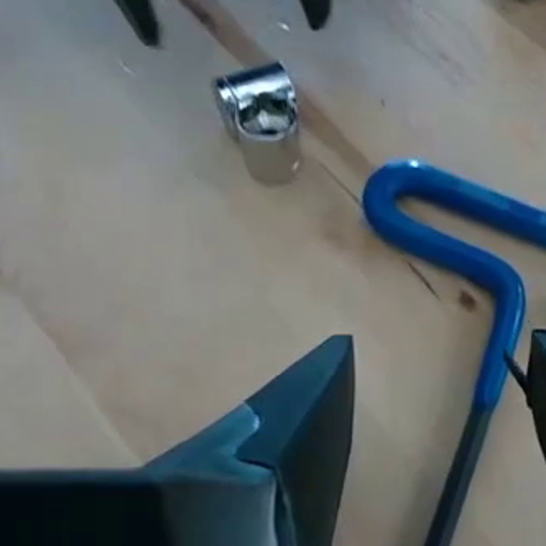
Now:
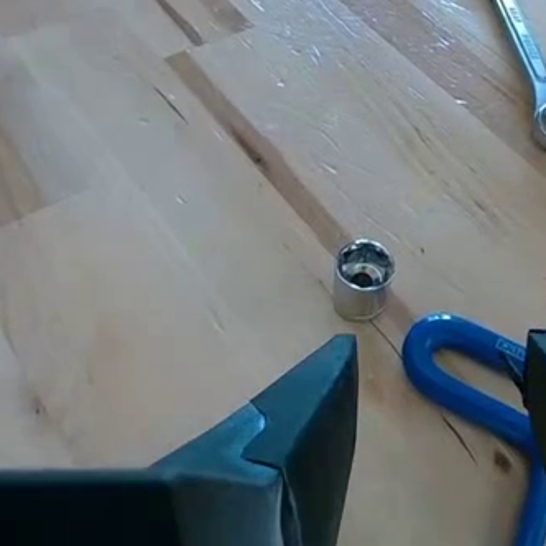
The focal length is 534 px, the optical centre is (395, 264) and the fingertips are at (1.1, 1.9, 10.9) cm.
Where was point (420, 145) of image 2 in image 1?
out of view
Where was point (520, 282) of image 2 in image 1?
[485, 129]
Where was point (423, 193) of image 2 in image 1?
[383, 45]
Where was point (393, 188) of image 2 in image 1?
[351, 41]
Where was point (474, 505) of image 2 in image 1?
[438, 339]
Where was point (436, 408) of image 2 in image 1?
[399, 251]
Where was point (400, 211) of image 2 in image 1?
[359, 64]
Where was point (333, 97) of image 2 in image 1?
out of view
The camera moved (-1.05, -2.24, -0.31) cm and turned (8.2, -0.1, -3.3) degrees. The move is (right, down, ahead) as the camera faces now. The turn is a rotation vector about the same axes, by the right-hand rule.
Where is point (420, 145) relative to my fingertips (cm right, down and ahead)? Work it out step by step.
In image 1: out of view, so can't triangulate
Estimated depth ~ 20.6 cm
Right of the camera = (x - centre x) * depth / focal length = (420 - 395) * 20.6 / 534 = 1.0 cm
Down from the camera = (y - centre y) * depth / focal length = (145 - 264) * 20.6 / 534 = -4.6 cm
From the fingertips = (right, down, depth) - fingertips = (1.0, -4.6, 20.6) - (1.1, 1.9, 10.9) = (-0.1, -6.5, 9.7) cm
If I closed now, would that point be between the fingertips? no
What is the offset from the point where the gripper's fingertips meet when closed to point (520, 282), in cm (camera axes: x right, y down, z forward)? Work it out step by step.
In image 1: (485, 129)
Lens distortion: small
Without the rotation = (485, 129) rotated by (-8.2, 0.1, 3.3) degrees = (489, 213)
Disparity in y = 213 - 282 = -69 px
Pixels from centre = 213 - 264 = -51 px
Depth = (focal length * move down - pixels from centre * move ahead) / disparity = (534 * (-2.24) - (-51) * (-0.31)) / (-69) = (-1196.16 - 15.81) / (-69) = -1211.97 / (-69) = 17.6 cm
Right of the camera = (x - centre x) * depth / focal length = (520 - 395) * 17.6 / 534 = 4.1 cm
Down from the camera = (y - centre y) * depth / focal length = (282 - 264) * 17.6 / 534 = 0.6 cm
From the fingertips = (right, down, depth) - fingertips = (4.1, 0.6, 17.6) - (1.1, 1.9, 10.9) = (3.0, -1.3, 6.7) cm
If I closed now, would that point be between the fingertips? no
